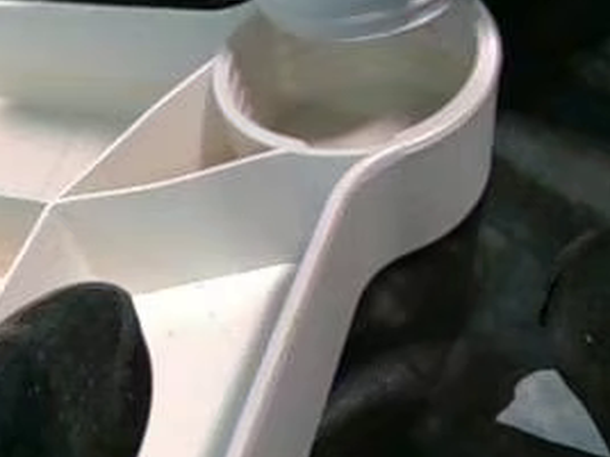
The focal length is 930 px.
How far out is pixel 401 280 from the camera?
164 mm

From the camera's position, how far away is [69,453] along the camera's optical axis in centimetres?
7.7

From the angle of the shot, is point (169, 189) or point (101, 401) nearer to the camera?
point (101, 401)

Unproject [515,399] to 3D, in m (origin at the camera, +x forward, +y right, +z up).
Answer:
(0.145, 0.032, -0.026)

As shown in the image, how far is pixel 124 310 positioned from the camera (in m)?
0.096

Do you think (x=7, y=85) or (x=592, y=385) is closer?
(x=592, y=385)

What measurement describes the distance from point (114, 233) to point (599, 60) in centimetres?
10.5

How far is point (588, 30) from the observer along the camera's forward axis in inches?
7.67

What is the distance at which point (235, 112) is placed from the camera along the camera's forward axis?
0.525 ft

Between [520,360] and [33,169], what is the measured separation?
0.113 m

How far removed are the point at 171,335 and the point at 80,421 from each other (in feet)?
0.244

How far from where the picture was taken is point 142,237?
0.155m

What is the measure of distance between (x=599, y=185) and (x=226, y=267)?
0.070 meters

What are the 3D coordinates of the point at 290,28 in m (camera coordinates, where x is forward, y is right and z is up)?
(0.165, -0.003, 0.036)

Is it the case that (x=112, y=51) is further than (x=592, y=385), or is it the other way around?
(x=112, y=51)

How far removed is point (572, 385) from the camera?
10.1 centimetres

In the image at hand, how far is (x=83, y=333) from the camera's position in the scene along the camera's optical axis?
8.7 centimetres

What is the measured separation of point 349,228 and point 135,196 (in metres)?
0.037

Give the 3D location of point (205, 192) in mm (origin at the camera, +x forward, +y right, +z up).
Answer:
(147, -16, 6)

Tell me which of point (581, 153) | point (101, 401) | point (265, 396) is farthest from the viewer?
point (581, 153)

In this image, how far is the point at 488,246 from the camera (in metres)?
0.165

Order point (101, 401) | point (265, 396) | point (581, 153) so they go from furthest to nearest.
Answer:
point (581, 153), point (265, 396), point (101, 401)

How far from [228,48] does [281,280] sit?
0.146 ft
